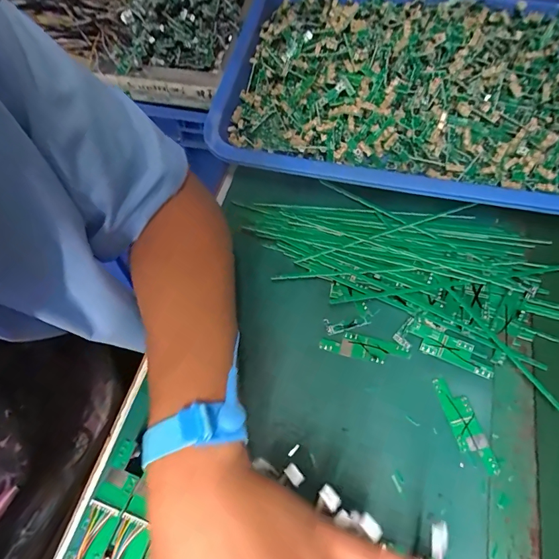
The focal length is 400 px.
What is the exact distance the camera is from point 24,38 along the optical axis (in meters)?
0.230

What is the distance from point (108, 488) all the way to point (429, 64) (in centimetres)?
51.6

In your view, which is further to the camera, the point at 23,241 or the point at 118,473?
the point at 118,473

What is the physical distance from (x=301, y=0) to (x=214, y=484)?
0.590m

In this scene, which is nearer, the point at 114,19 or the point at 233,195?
the point at 233,195

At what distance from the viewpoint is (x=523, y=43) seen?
0.485 meters

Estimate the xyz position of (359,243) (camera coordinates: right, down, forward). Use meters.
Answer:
(0.083, -0.037, 0.411)

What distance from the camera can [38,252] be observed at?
0.803 feet

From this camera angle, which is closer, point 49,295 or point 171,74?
point 49,295

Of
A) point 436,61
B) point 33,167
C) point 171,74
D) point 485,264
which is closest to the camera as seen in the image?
point 33,167

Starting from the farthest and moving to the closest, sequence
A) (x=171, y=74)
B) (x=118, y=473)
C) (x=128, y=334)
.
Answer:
(x=171, y=74) → (x=128, y=334) → (x=118, y=473)

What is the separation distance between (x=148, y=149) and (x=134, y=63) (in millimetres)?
290

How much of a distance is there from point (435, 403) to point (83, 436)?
1.008ft

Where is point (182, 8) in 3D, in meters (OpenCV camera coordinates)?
(-0.120, -0.336, 0.491)

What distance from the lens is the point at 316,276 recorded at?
39.9 cm

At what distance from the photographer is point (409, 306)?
0.384 m

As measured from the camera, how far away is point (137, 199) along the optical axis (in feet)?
0.986

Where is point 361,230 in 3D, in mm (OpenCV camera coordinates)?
(87, -52, 422)

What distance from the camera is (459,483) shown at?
316 millimetres

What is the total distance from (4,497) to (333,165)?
1.277ft

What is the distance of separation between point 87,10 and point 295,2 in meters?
0.288

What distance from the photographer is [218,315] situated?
310 mm

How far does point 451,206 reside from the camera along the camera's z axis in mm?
426
